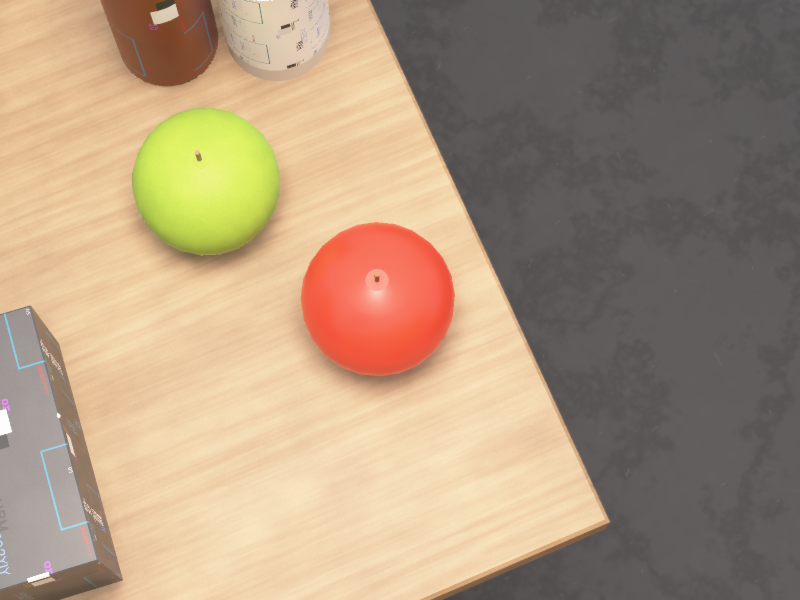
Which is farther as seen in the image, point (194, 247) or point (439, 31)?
point (439, 31)

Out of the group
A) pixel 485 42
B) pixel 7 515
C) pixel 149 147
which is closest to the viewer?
pixel 7 515

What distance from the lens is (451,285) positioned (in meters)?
0.918

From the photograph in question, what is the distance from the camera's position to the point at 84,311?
0.961m

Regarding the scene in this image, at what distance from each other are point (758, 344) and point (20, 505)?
1013 mm

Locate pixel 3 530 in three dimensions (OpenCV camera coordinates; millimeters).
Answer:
(-181, 105, 853)

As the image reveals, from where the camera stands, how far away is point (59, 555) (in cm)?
85.0

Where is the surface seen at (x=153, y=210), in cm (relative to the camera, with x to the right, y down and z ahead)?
(-12.1, -4.4, 91.9)

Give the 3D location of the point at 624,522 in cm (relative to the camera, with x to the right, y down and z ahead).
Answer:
(20.3, 20.1, 168.9)

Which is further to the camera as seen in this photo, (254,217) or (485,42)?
(485,42)

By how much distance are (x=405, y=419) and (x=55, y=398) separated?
18.0cm

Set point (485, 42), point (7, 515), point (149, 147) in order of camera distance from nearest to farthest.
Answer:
point (7, 515), point (149, 147), point (485, 42)

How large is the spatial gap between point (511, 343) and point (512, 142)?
84.7 cm

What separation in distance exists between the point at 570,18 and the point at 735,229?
0.262m

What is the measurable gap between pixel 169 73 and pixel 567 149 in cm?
85.9

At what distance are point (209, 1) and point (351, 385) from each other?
0.208 meters

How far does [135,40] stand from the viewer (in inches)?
36.69

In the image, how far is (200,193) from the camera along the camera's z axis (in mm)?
908

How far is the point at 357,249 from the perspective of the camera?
0.900 m

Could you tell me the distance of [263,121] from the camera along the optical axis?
98.8cm

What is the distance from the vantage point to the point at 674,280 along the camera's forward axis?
1748 millimetres

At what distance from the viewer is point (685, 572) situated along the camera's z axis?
1678 mm

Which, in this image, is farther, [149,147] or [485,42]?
[485,42]
